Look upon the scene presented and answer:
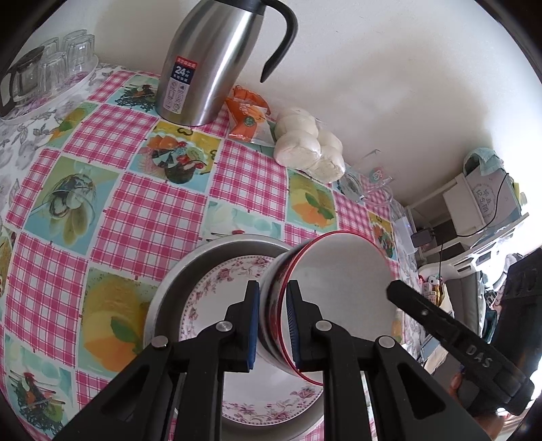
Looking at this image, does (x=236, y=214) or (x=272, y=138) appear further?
(x=272, y=138)

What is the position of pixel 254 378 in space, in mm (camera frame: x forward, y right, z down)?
(173, -16, 147)

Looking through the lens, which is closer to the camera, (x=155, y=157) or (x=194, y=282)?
(x=194, y=282)

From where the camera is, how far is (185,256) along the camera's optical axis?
0.569 ft

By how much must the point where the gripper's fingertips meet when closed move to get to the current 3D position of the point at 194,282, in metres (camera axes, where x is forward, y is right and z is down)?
(0.039, -0.066, 0.008)

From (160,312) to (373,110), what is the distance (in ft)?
1.865

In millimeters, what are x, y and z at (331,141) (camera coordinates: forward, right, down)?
(370, 120, -181)

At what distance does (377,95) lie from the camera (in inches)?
14.34

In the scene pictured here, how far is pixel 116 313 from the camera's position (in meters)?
0.161

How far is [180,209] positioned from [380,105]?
0.499 meters

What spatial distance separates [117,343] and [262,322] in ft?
0.537

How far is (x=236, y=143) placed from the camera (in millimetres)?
332

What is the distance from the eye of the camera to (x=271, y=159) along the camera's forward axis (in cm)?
36.6

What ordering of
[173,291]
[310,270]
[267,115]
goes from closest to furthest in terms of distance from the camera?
[173,291]
[310,270]
[267,115]

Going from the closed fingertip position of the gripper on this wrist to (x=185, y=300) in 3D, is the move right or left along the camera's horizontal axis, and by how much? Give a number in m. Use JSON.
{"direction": "left", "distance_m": 0.071}

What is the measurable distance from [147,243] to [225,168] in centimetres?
16.1

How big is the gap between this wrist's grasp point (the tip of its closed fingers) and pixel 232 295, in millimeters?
91

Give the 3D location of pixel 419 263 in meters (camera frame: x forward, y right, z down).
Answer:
(0.577, 0.514, 0.103)

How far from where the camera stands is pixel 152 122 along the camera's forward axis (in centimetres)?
26.3

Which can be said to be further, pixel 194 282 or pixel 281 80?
pixel 281 80

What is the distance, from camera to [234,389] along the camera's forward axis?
0.157 meters

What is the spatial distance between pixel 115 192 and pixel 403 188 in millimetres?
824

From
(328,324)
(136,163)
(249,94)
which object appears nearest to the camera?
(328,324)

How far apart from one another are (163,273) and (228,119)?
0.983 ft

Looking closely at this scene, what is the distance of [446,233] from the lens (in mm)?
738

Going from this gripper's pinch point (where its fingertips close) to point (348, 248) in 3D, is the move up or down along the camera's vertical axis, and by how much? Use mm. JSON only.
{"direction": "up", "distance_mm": 22}

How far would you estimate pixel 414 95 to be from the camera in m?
0.334
